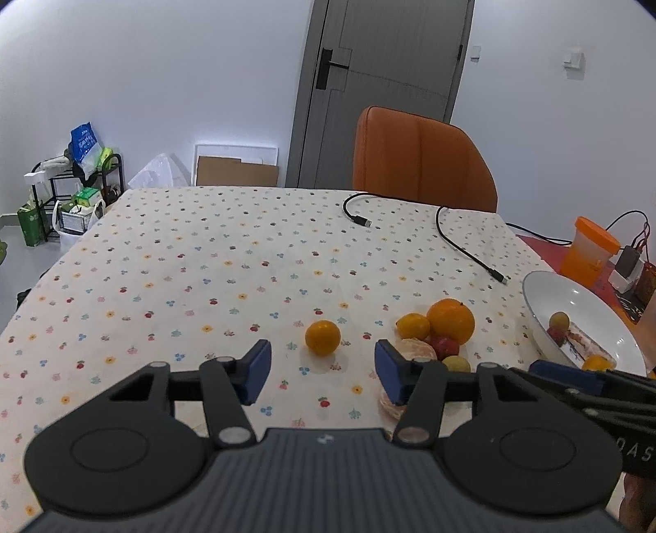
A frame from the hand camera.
(1) i need the depth for point (89, 309)
Solution: about 0.203 metres
(2) Can you tell how far point (137, 260) is from the camera?
Solution: about 0.269 metres
(3) Please tell me the depth of point (78, 217) as seen from the camera.
Solution: about 1.116 metres
(4) So how far away from us is point (180, 133) in this picture?
Solution: about 1.396 metres
(5) What's the z-distance of point (263, 78) from the camera?
Solution: about 1.313 metres
(6) For this image, determine the depth of point (497, 58).
Solution: about 1.040 metres
